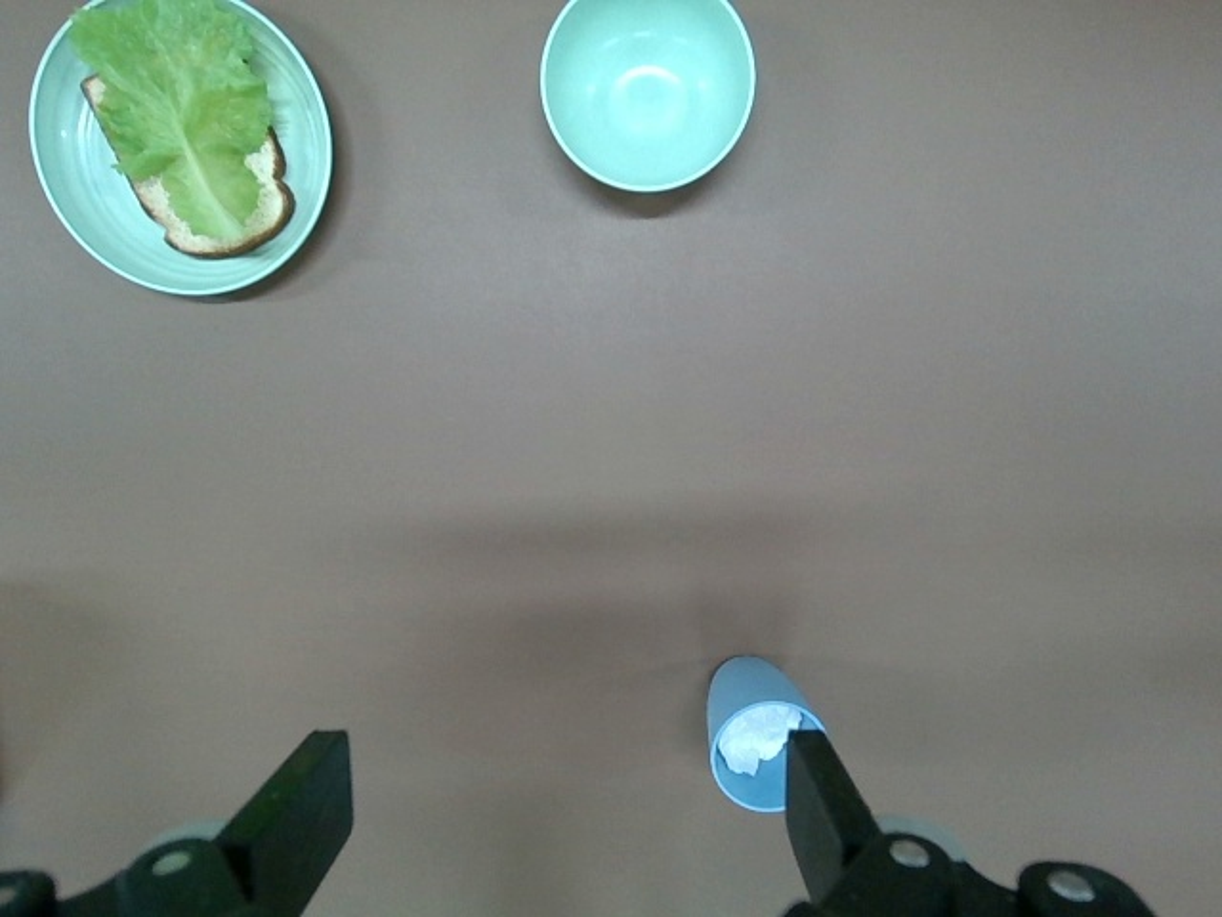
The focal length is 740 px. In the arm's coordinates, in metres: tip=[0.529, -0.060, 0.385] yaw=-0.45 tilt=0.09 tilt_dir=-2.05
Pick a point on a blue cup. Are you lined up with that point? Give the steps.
Blue cup: pixel (745, 686)
Spot straight below the gripper: (604, 456)
Gap right in the picture ≈ 0.097 m
Gap up in the picture ≈ -0.154 m
Picture right, in the arm's axes = (cos(yaw), sin(yaw)) = (cos(-0.45), sin(-0.45)) = (0.900, -0.435)
Picture up, in the arm's axes = (-sin(yaw), cos(yaw)) = (0.435, 0.900)
Move = gap right * picture right + gap up * picture up = 0.097 * (0.900, -0.435) + (-0.154) * (0.435, 0.900) = (0.020, -0.181) m
New position = tip + move = (0.529, -0.060) + (0.020, -0.181) = (0.549, -0.241) m
Length of the move = sqrt(0.020^2 + (-0.181)^2) = 0.182 m
Lined up (within 0.02 m)? 0.182 >= 0.02, so no
